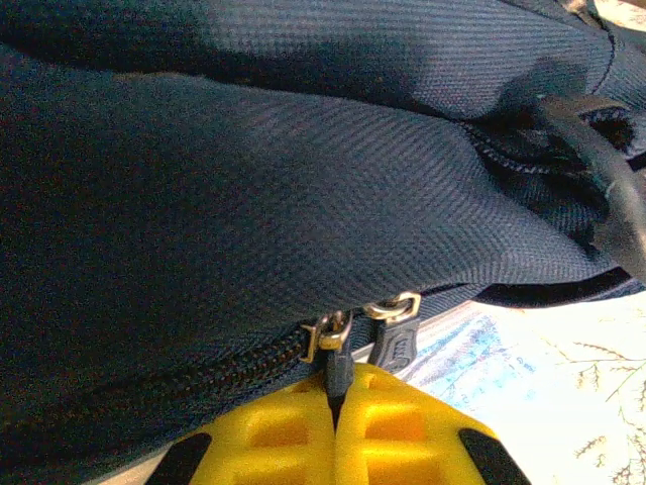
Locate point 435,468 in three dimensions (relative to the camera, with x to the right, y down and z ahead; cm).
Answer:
(1.6, 3.4, 5.8)

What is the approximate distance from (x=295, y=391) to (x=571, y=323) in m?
0.188

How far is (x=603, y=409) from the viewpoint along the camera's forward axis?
0.182 m

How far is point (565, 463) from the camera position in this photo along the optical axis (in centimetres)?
16.7

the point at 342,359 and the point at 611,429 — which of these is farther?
the point at 611,429

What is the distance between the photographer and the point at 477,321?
8.06 inches

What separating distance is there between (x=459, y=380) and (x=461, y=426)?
13.2cm

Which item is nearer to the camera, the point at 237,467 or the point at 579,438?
the point at 237,467

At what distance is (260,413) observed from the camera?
7.1 cm

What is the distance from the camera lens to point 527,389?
0.185 m

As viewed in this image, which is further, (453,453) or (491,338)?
(491,338)

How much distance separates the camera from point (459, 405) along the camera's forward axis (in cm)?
17.9

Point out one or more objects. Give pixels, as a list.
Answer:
- zipper track (203, 379)

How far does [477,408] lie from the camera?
0.179 meters

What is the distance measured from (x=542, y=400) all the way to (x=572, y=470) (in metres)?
0.029

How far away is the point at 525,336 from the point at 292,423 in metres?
0.171

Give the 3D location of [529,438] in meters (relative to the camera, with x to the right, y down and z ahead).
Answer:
(0.090, 0.086, 0.173)

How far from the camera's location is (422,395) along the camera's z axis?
76 mm
